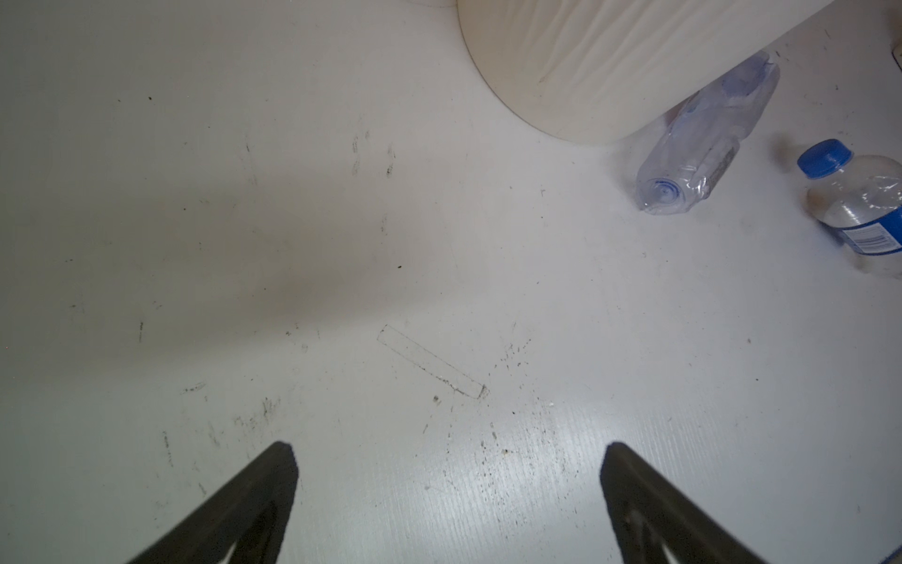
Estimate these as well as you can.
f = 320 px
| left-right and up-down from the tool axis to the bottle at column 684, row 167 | 7.0 inches right, 2.0 inches up. |
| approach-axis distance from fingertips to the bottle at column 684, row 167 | 7.3 inches. |
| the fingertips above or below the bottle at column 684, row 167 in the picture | Below. |
